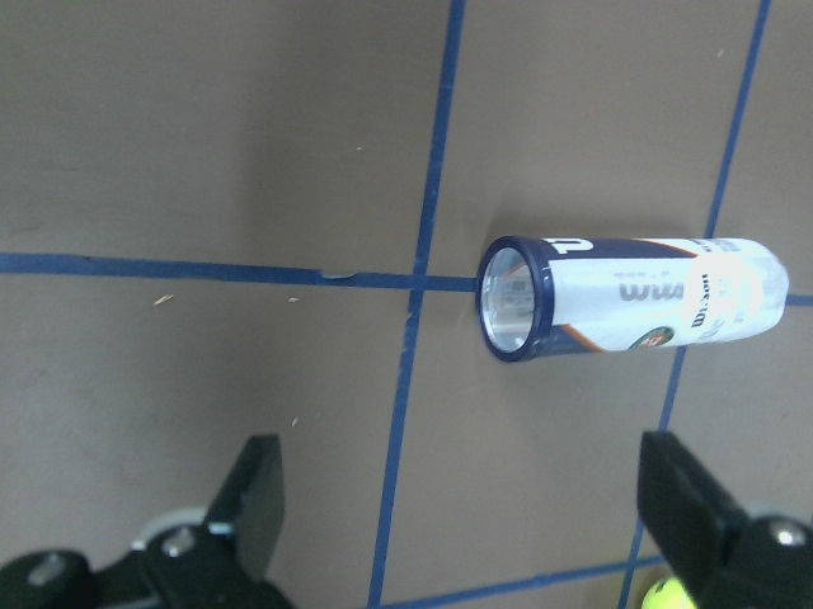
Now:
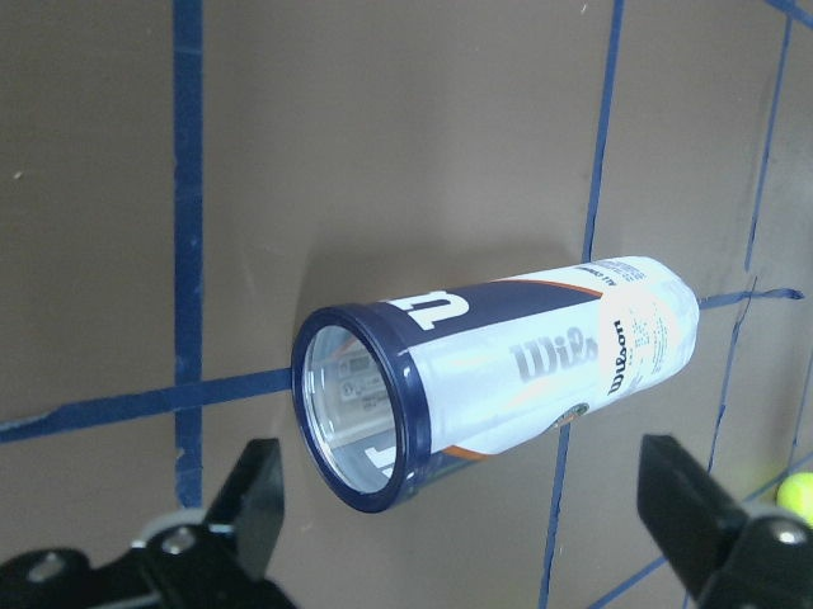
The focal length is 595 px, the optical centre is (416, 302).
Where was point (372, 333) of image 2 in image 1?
[529, 251]
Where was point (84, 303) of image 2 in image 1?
[376, 219]
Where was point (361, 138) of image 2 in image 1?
[538, 140]
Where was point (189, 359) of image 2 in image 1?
[422, 260]
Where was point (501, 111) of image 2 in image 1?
[641, 125]
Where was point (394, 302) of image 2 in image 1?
[545, 239]
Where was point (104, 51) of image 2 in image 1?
[405, 87]
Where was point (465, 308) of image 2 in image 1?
[590, 247]
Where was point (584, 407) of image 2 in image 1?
[670, 332]
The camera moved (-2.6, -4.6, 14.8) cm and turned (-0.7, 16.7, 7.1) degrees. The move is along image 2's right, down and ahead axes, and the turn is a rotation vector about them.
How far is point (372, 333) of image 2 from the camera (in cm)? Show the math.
In image 1: (529, 251)
Lens distortion: small
With the camera's turn undone = (529, 251) rotated by (0.7, -16.7, -7.1) degrees = (347, 242)
Parallax in y = 242 - 333 = -91 px
Pixels from centre = 242 - 302 = -60 px
Depth = (focal length · move down - pixels from centre · move ahead) / parallax = (595 · (-4.6) - (-60) · 14.8) / (-91) = (-2737 - (-888)) / (-91) = -1849 / (-91) = 20.3 cm
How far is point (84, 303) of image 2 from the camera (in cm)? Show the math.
In image 1: (376, 219)
Lens distortion: small
With the camera's turn undone = (376, 219) rotated by (0.7, -16.7, -7.1) degrees = (182, 223)
Parallax in x = 182 - 84 = 98 px
Pixels from centre = 182 - 416 = -234 px
Depth = (focal length · move right - pixels from centre · move ahead) / parallax = (595 · (-2.6) - (-234) · 14.8) / 98 = (-1547 - (-3463.2)) / 98 = 1916.2 / 98 = 19.6 cm
